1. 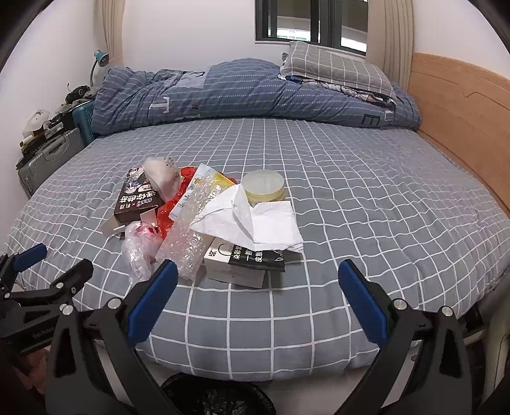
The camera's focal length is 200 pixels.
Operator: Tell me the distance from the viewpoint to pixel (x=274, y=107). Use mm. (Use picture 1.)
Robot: 832 millimetres.
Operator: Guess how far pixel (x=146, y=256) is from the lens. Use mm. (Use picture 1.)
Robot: 225 millimetres.
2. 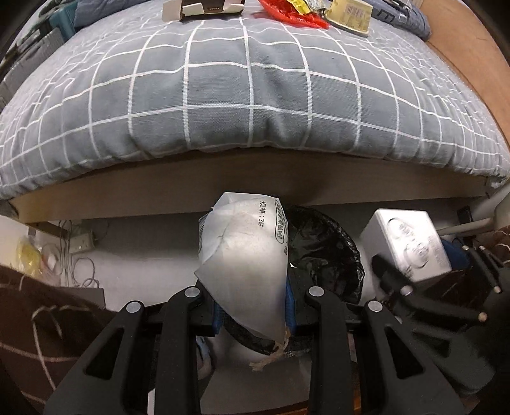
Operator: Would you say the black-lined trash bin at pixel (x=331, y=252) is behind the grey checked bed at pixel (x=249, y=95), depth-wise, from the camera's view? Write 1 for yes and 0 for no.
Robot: 1
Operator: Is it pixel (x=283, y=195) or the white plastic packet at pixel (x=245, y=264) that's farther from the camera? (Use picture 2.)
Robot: Pixel (x=283, y=195).
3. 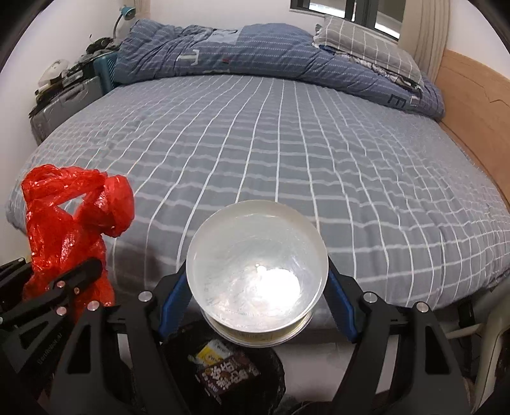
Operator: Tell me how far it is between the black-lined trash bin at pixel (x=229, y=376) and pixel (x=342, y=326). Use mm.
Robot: 512 millimetres.
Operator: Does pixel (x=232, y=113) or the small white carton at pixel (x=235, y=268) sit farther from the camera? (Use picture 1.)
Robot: Pixel (x=232, y=113).
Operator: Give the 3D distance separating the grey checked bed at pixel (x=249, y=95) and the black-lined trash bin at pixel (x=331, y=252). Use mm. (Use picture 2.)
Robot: 355 millimetres.
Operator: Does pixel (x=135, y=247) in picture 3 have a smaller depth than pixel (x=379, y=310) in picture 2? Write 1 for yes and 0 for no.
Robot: 0
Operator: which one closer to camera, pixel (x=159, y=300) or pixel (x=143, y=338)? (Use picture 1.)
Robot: Pixel (x=143, y=338).
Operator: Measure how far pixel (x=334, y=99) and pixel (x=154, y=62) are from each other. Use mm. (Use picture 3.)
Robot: 912 millimetres.
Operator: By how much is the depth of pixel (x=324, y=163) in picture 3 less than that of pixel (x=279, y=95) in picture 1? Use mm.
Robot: 480 millimetres.
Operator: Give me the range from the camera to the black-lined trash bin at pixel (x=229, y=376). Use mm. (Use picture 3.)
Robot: 374 millimetres.
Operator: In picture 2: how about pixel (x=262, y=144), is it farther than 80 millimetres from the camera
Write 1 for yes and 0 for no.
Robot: 1
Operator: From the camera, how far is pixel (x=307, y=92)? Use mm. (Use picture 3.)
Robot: 679 millimetres.
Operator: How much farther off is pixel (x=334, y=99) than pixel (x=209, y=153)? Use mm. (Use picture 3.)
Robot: 349 millimetres.
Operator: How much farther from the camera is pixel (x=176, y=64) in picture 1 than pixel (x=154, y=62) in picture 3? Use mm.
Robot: 265 millimetres.
